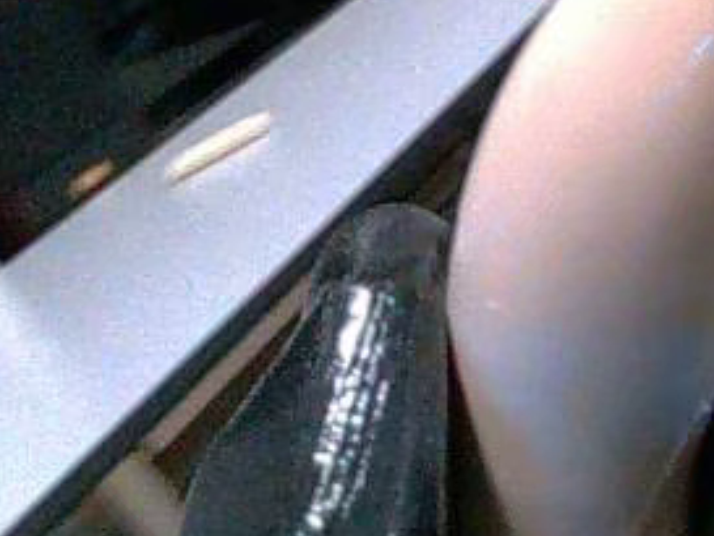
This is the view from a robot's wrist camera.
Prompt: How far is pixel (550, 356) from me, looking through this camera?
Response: 64 millimeters from the camera.

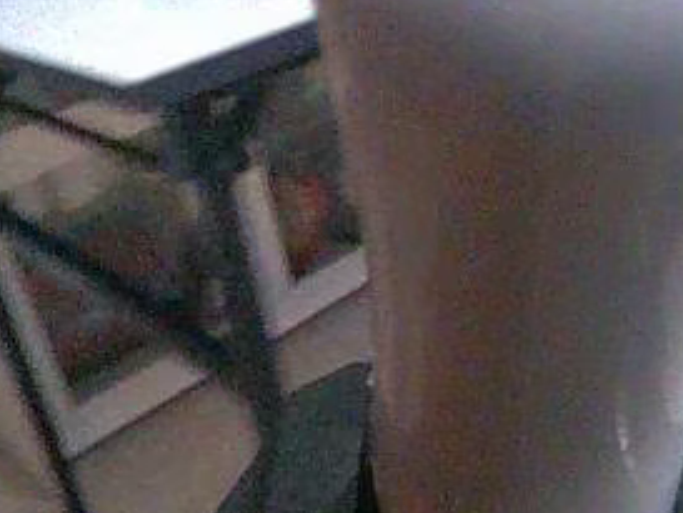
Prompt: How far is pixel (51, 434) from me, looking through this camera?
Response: 1112 millimeters from the camera.

